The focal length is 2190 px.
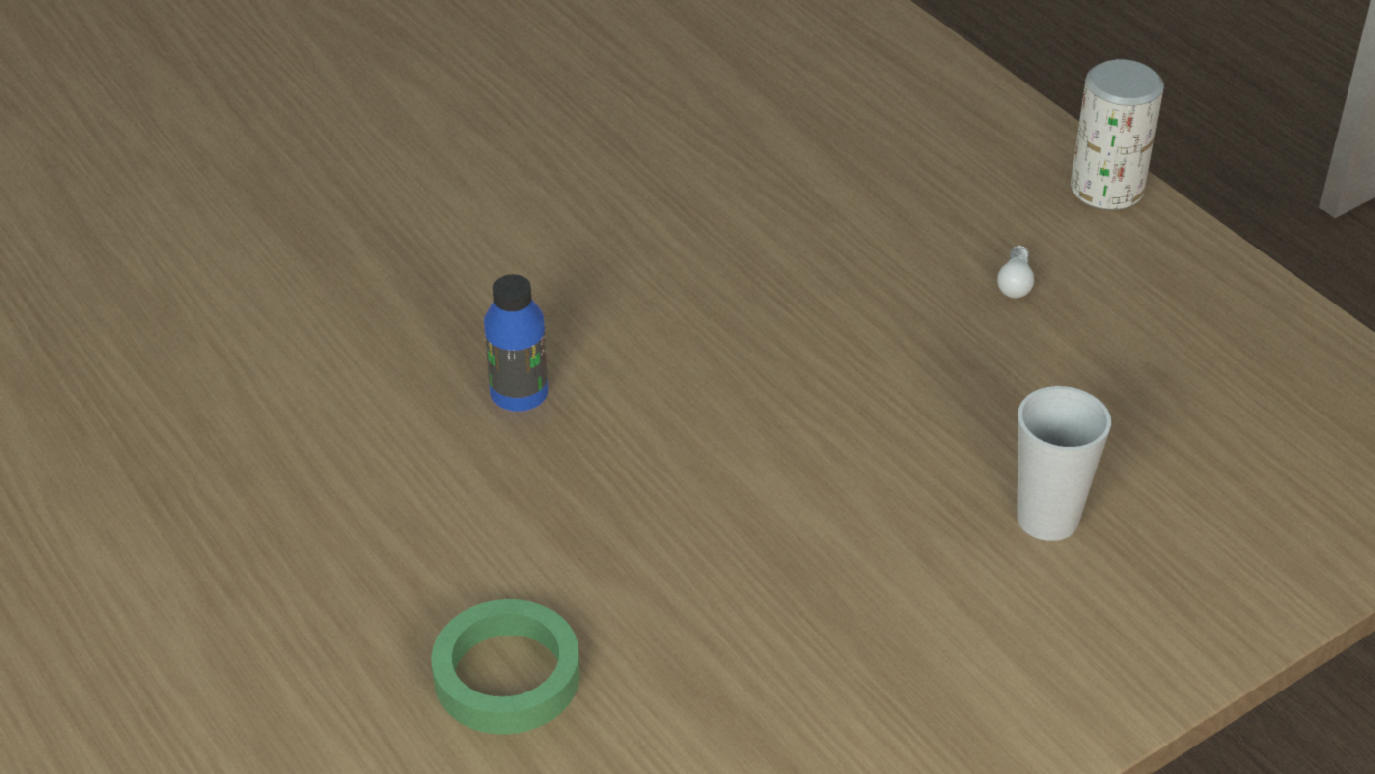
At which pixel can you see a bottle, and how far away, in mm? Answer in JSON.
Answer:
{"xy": [516, 346], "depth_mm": 1715}

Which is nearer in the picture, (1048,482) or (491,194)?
(1048,482)

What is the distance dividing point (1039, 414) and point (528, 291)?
403 millimetres

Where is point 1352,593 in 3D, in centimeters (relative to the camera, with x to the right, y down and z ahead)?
(49.3, 15.3, 162.1)

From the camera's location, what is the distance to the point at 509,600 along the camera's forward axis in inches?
62.39

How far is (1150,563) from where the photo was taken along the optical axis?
1643 millimetres

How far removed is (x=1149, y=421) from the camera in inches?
69.07

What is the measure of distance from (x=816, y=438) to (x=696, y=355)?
0.14 meters

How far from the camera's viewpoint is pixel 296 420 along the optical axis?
1756mm

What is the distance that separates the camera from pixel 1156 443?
1.74 m

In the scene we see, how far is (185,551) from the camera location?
1.65 metres

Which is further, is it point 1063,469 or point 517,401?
point 517,401

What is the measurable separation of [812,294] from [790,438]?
17.7 centimetres

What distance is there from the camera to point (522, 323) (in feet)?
5.61

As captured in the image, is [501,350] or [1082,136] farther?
[1082,136]

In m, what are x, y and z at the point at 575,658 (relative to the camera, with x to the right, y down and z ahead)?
(-0.079, 0.192, 1.545)

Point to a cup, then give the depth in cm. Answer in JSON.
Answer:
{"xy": [1057, 459], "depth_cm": 158.8}

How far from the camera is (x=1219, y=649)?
1582 mm

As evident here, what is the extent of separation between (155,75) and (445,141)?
0.31 meters
